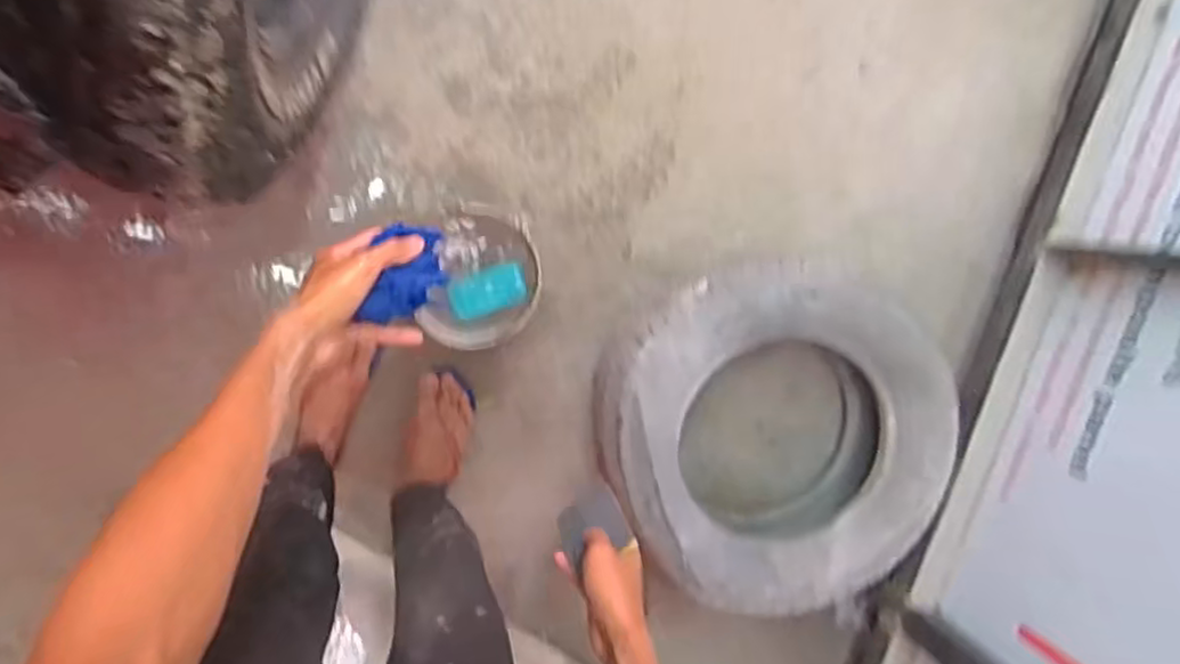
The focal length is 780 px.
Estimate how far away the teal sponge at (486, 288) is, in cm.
116.0
